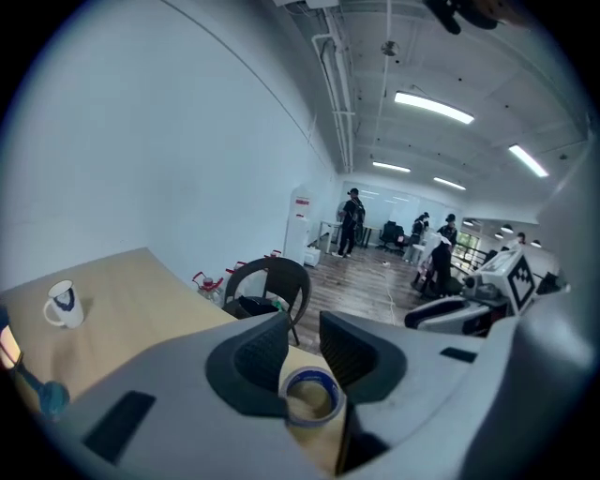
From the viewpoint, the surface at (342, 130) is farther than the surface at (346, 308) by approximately eighty-six centimetres.
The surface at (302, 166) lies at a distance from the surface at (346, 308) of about two hundred thirteen centimetres.
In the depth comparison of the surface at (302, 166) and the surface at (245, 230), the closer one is the surface at (245, 230).
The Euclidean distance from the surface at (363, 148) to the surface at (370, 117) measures one hundred seventy-three centimetres.
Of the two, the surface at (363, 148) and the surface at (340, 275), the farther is the surface at (363, 148).
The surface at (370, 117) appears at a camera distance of two hundred seventy-nine centimetres.
